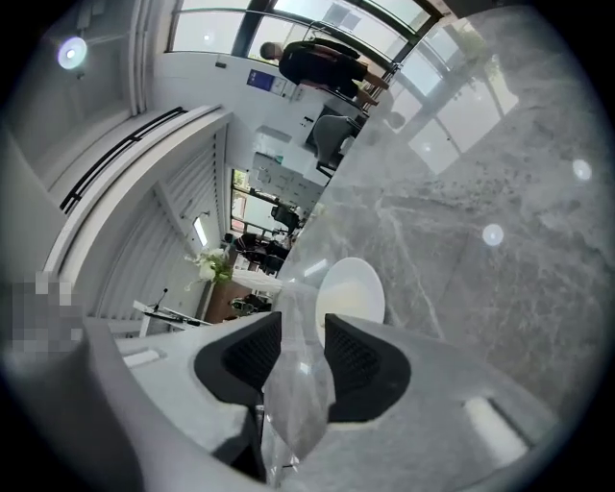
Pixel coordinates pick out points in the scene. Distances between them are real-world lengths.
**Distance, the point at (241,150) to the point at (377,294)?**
~3849 millimetres

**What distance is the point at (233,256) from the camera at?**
~5909 millimetres

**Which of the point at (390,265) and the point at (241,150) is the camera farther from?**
the point at (241,150)

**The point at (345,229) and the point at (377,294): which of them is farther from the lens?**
the point at (345,229)

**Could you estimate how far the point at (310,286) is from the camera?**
~365 millimetres

